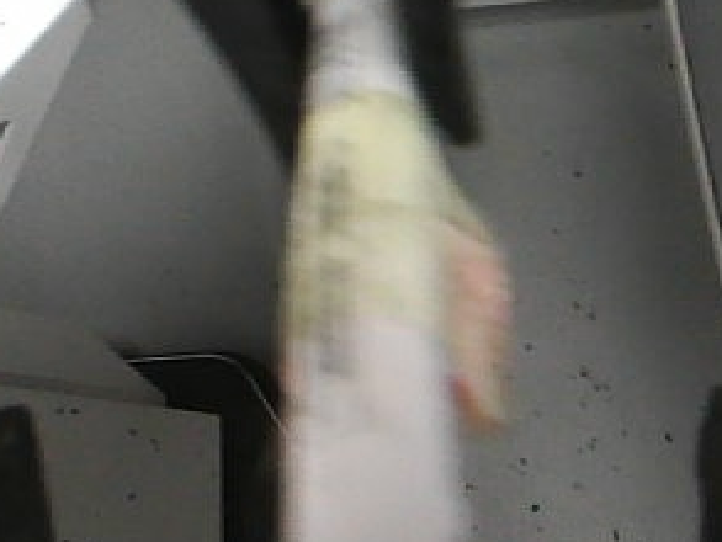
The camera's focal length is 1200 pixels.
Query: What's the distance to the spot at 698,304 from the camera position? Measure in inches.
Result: about 44.4 inches
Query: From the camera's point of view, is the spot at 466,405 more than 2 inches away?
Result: yes
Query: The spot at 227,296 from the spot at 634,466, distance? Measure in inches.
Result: about 16.2 inches
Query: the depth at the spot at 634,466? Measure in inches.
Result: about 42.9 inches
